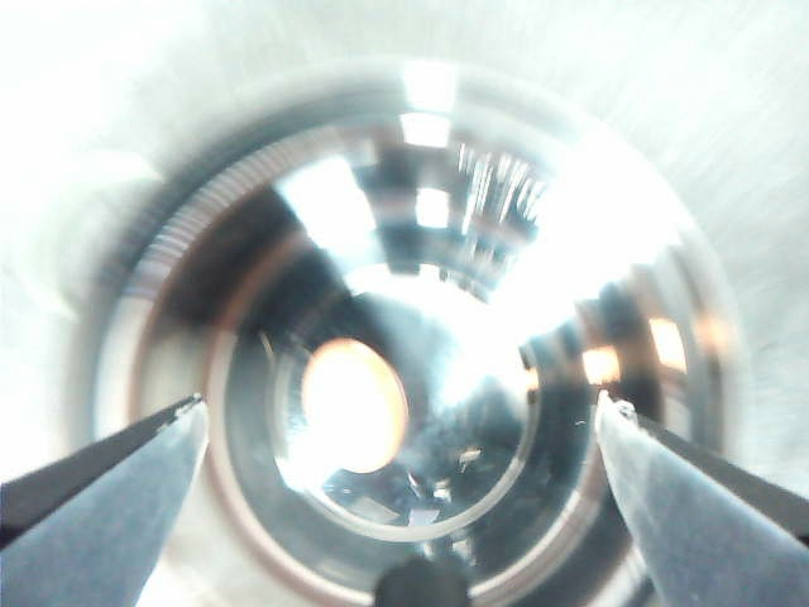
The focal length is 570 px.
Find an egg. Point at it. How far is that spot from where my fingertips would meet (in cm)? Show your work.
Where the fingertips would meet: at (414, 411), depth ≈ 13.4 cm
Egg: at (355, 405), depth ≈ 30.0 cm
Forward = object depth - fingertip depth = 30.0 - 13.4 = 16.6 cm
Right of the fingertips ≈ -3.1 cm
Down from the fingertips ≈ 2.9 cm
Distance = √(forward² + right² + down²) = √(16.6² + (-3.1)² + 2.9²) = 17.1 cm
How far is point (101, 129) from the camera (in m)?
0.354
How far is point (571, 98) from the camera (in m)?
0.348
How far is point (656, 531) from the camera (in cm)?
10.1
